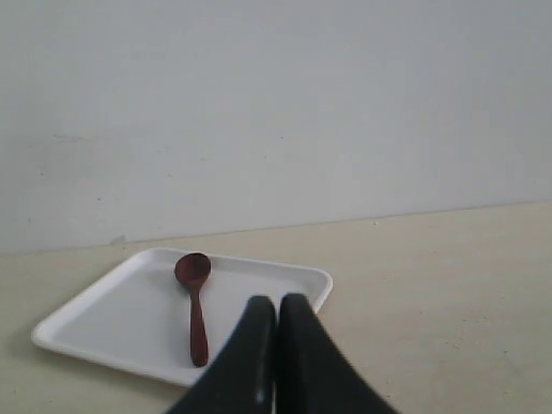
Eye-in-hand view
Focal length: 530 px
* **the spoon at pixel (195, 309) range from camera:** 21.0 inches
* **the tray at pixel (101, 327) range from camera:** 21.1 inches
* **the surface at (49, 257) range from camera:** 27.7 inches
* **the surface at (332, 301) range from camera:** 21.3 inches
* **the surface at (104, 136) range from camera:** 25.9 inches
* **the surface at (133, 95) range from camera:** 25.1 inches
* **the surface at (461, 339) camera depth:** 18.4 inches
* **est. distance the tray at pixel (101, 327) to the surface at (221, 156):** 9.9 inches
